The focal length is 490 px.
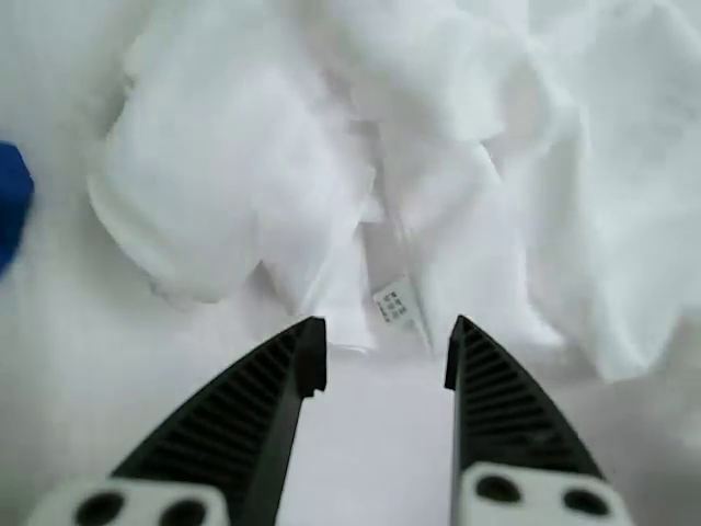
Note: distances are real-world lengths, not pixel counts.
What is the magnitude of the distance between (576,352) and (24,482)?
0.239 meters

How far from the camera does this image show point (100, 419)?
8.06 inches

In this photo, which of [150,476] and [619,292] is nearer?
[150,476]

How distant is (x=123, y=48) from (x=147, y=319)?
0.335 feet

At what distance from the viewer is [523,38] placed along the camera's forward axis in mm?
185

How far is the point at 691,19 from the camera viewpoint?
0.618 feet

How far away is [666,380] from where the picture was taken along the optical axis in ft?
0.713

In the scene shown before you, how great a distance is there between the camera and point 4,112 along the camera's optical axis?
182 millimetres

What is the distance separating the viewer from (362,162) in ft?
0.611

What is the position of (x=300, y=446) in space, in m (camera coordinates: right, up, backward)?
(-0.021, -0.078, -0.212)

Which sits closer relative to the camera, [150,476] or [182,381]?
[150,476]

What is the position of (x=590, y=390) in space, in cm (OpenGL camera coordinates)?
(10.5, -5.5, -21.6)

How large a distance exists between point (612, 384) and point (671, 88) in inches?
4.87

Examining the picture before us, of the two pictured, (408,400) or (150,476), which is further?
(408,400)

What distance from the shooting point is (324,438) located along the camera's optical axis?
212 millimetres

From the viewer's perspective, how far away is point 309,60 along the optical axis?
178mm

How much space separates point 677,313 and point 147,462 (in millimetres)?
215

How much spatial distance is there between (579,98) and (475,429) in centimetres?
15.4

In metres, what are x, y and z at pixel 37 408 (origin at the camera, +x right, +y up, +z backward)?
(-0.127, -0.059, -0.202)

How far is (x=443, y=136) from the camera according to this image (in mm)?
184

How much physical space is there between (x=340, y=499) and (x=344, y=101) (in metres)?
0.167
